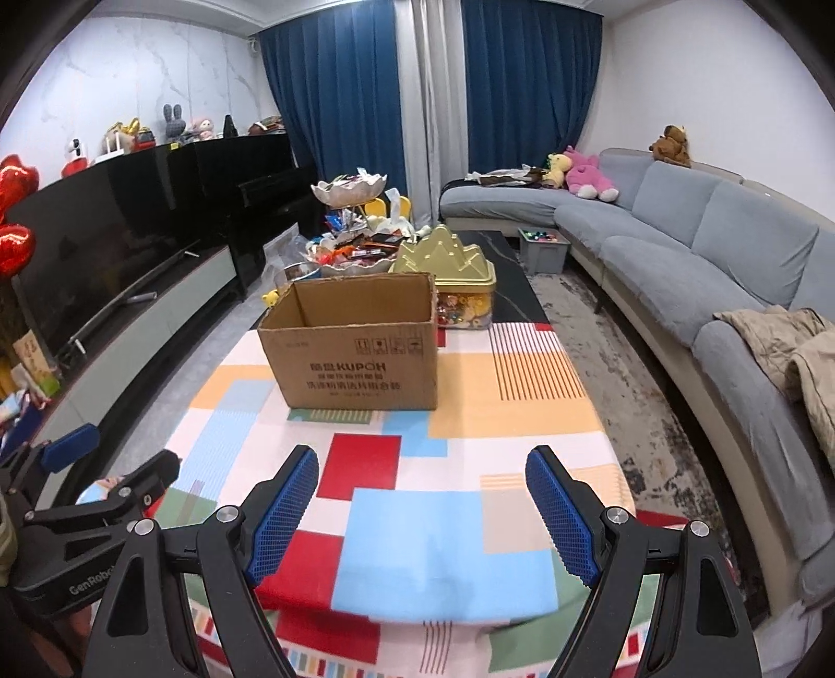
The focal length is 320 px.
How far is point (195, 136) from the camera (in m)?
1.337
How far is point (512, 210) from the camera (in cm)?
183.8
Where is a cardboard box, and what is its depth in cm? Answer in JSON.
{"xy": [343, 342], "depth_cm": 38.6}
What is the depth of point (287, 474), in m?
0.096
